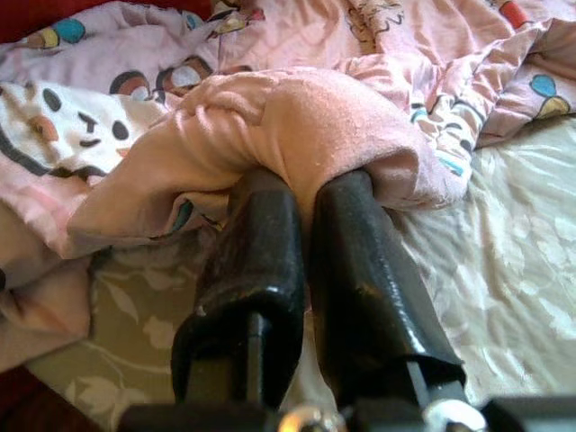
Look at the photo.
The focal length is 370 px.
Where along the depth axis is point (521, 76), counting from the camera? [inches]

about 19.7 in

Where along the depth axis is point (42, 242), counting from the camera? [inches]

about 11.8 in

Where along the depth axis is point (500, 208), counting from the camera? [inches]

about 16.9 in

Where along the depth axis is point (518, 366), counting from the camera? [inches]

about 12.9 in

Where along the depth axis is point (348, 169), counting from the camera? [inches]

about 2.9 in

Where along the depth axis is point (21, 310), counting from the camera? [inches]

about 12.3 in

